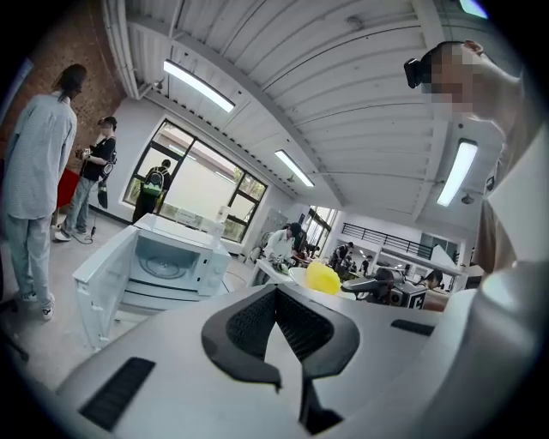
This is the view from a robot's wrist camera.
| microwave position in the image | 172,261 |
| point 266,171 range from camera | 3.83 m |
| depth to point 377,213 | 2.94 m |
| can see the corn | no |
